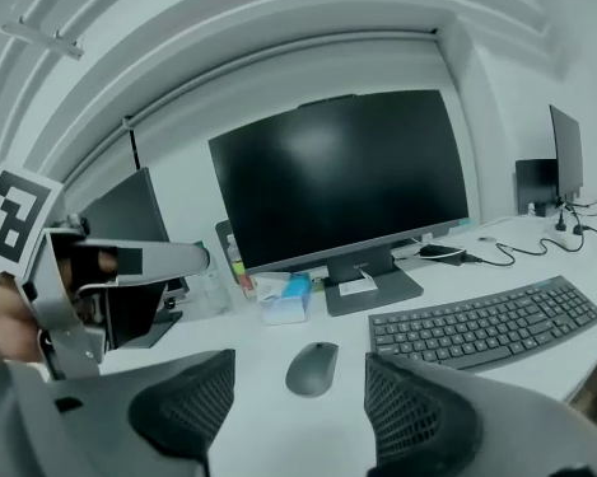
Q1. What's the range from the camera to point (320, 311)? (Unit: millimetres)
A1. Maybe 408 millimetres.

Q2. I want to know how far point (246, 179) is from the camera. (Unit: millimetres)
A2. Somewhere near 393 millimetres.

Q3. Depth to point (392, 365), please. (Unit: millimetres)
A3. Point (392, 365) sits about 62 millimetres away.

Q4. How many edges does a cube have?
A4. A cube has 12 edges.

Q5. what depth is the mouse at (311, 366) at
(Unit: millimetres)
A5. Around 230 millimetres.

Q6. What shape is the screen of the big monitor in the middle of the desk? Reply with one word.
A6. Rectangular

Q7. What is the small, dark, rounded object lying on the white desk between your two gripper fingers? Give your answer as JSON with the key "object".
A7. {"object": "computer mouse"}

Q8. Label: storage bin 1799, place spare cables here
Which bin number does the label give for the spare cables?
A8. Bin 1799

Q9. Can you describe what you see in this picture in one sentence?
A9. A white desk against a pale wall holds computer equipment, including several dark screens, along with some small items and cables, with dark gripper fingers in the foreground.

